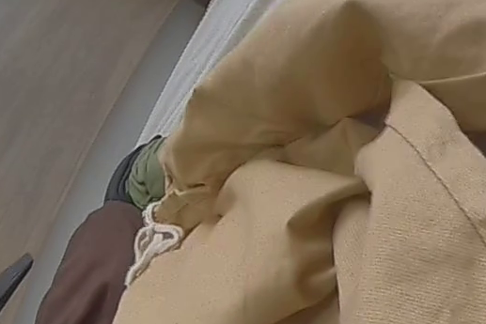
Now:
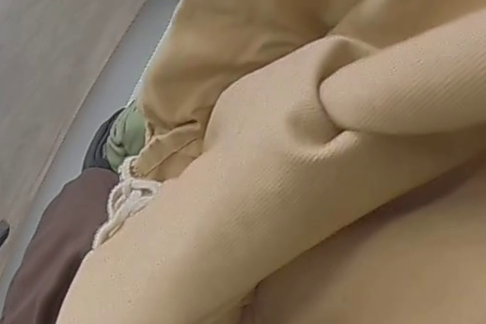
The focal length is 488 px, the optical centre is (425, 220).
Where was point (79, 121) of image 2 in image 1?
[98, 145]
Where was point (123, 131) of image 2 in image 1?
[144, 171]
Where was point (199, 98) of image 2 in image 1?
[208, 166]
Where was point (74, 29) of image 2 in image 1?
[93, 55]
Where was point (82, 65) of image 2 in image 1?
[100, 90]
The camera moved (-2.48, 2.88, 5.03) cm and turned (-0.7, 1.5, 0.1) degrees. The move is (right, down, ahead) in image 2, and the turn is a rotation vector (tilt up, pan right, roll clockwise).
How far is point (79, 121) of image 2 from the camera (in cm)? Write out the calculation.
Same point in image 1: (98, 145)
Lens distortion: too large to triangulate
Depth by eye ≈ 89.3 cm
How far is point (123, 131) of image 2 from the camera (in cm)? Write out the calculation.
Same point in image 1: (144, 171)
Lens distortion: too large to triangulate
Depth by eye ≈ 44.2 cm
